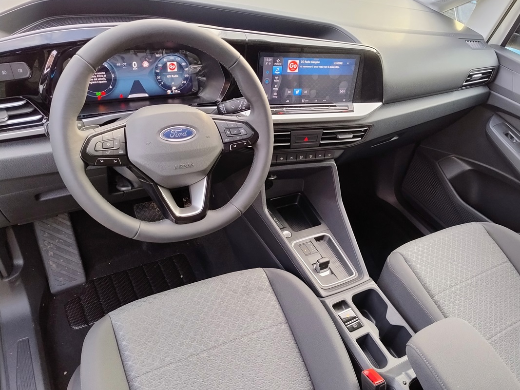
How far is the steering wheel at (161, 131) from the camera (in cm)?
72.6
